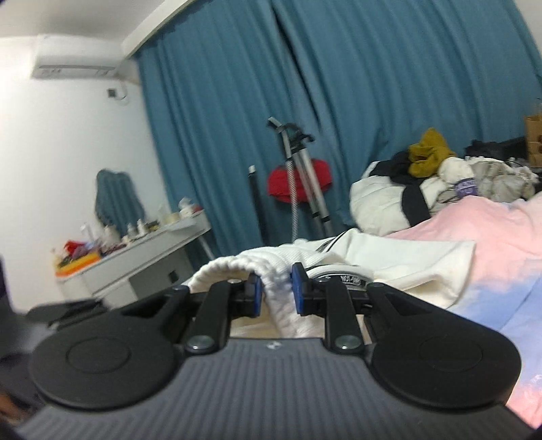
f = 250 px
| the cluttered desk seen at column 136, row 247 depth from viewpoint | 56 inches |
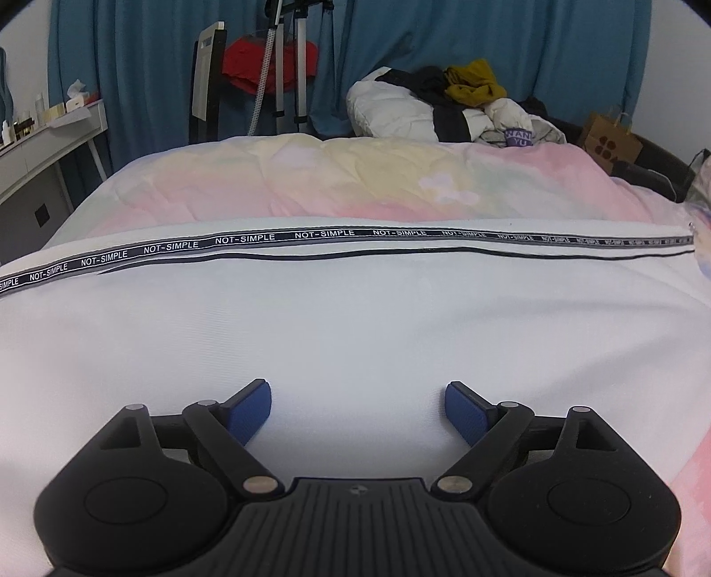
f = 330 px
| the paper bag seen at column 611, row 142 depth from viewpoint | 44 inches |
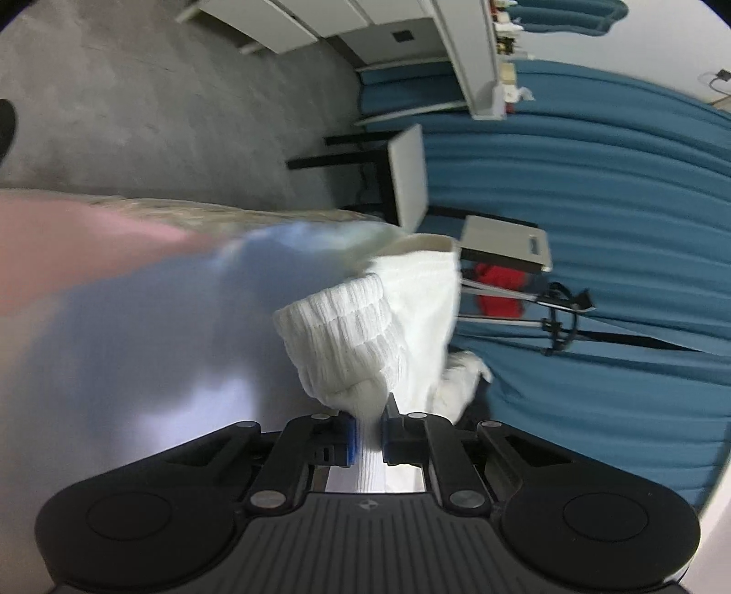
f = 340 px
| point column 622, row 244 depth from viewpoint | 55 inches |
